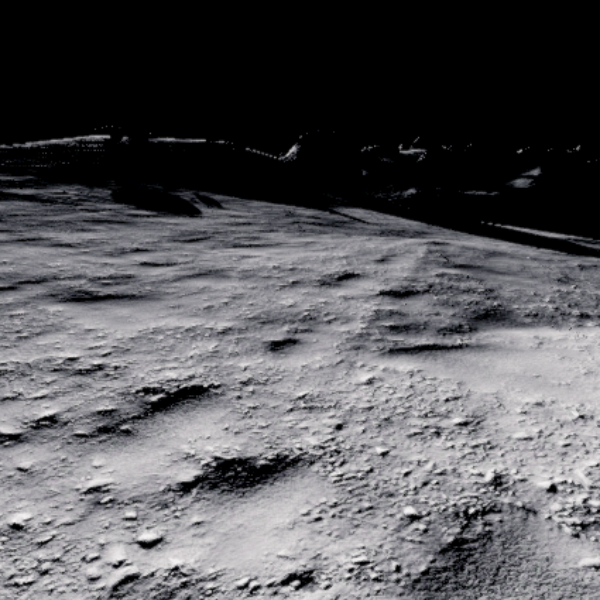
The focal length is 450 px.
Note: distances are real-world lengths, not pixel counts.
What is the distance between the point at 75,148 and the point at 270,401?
882 inches

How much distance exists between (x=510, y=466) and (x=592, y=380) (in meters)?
1.48

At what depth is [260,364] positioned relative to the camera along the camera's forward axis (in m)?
3.89

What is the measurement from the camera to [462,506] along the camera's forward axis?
7.04ft

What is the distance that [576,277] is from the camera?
7.84m

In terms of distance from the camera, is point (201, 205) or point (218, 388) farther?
point (201, 205)

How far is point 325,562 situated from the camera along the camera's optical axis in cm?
184

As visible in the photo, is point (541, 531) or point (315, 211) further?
point (315, 211)

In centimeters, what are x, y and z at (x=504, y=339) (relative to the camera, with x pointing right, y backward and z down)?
(207, -464, 41)

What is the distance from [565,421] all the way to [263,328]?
286 cm

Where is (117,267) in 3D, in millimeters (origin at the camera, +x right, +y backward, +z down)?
(-2967, -7277, -522)

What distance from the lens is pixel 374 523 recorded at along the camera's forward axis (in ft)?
6.73

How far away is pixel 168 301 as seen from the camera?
5.68 metres

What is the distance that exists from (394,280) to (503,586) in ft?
17.2

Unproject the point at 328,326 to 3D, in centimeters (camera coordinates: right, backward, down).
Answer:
(30, -486, 29)

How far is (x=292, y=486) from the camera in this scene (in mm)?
2324

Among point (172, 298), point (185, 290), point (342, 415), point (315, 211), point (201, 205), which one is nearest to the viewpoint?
point (342, 415)

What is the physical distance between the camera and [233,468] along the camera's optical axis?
8.18 ft

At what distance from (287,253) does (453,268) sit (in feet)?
9.85

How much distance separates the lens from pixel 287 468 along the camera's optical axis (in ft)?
8.13

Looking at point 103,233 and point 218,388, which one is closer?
point 218,388

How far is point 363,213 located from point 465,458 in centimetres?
1528

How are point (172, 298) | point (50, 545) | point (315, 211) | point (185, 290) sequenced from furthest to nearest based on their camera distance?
1. point (315, 211)
2. point (185, 290)
3. point (172, 298)
4. point (50, 545)
